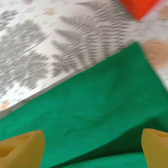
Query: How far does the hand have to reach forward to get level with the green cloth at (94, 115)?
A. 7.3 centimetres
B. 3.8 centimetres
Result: A.
